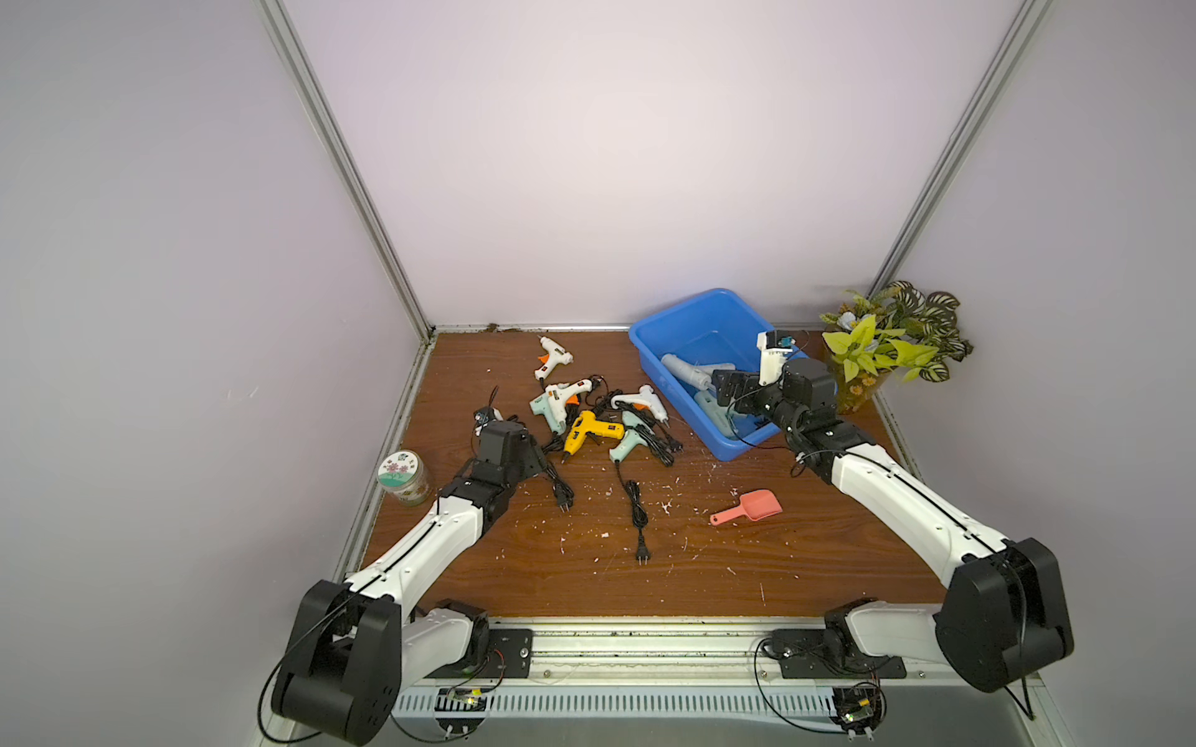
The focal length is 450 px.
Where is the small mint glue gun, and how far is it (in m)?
(633, 437), 0.995 m
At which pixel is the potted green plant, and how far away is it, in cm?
(863, 338), 87.2 cm
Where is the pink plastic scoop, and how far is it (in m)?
(762, 503), 0.912 m
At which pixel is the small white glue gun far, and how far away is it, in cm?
(556, 354), 117.3 cm
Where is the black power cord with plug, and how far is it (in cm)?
(640, 516), 89.7 cm
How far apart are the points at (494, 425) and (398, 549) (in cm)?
23.6
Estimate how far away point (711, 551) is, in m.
0.865
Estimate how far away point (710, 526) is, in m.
0.888
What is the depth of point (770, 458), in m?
0.987
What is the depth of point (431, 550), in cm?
51.3
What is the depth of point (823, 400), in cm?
62.5
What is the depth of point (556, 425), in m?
1.012
